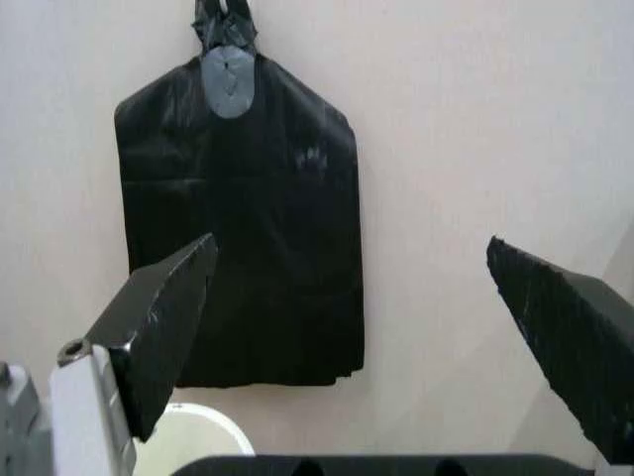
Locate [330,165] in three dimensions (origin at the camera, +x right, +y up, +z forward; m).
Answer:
(0.021, 0.072, 0.419)

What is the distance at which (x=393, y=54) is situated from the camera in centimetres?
42.3

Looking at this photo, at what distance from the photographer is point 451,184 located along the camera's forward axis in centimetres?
45.4

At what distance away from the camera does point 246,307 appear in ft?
1.510

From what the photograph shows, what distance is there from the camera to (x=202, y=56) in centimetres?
38.7

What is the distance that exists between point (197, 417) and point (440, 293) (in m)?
0.363

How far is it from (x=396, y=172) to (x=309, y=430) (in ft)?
1.219

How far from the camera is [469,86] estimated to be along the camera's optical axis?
423mm

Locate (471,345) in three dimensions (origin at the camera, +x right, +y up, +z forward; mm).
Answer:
(249, -126, 507)

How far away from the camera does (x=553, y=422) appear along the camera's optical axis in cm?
52.4

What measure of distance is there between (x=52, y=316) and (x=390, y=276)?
1.967 ft

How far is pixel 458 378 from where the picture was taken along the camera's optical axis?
52.3 cm

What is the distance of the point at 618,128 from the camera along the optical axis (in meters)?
0.415

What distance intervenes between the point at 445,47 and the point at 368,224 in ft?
0.664

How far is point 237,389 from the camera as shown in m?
0.574

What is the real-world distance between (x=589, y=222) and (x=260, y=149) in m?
0.461

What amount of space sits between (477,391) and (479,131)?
1.026 ft

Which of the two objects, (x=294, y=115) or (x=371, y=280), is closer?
(x=294, y=115)

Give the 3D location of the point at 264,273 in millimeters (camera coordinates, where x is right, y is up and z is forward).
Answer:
(-67, -35, 446)

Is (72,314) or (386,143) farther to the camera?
(72,314)
